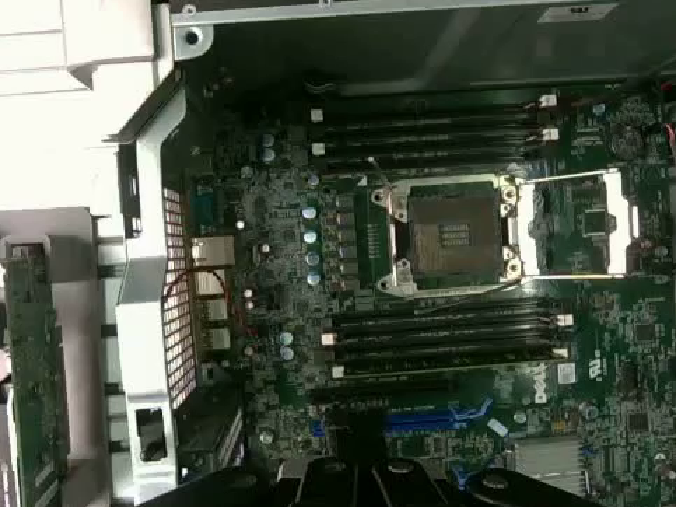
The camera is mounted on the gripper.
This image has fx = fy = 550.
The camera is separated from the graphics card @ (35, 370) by 303 mm.
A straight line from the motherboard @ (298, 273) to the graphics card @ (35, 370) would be 162 mm long.
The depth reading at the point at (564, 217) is 357 mm.
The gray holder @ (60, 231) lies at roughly 356 mm from the camera.
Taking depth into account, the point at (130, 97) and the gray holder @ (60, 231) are 192 mm apart.
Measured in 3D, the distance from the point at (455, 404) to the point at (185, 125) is 237 mm.
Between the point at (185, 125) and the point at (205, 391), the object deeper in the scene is the point at (205, 391).
